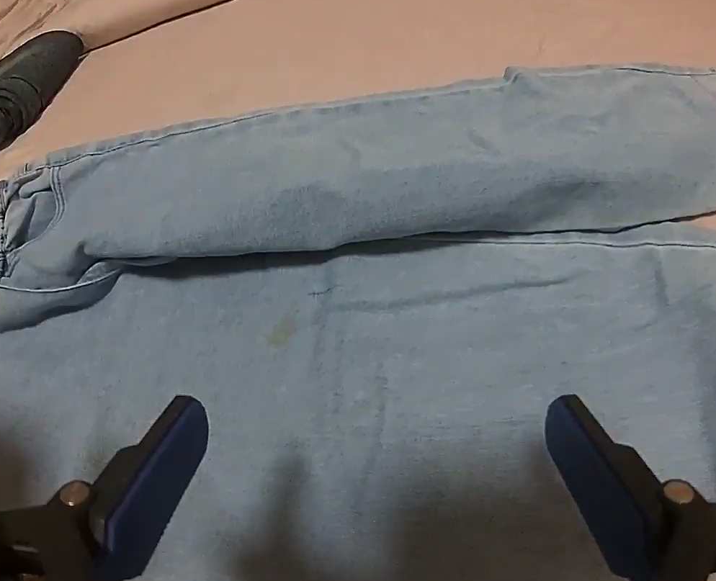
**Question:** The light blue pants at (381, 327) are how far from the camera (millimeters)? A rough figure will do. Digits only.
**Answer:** 197

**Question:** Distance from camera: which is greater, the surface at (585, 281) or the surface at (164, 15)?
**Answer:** surface at (164, 15)

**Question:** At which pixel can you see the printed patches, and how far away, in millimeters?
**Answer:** No printed patches in this image.

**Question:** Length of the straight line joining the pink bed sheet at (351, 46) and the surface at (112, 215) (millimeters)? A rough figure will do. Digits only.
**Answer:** 257

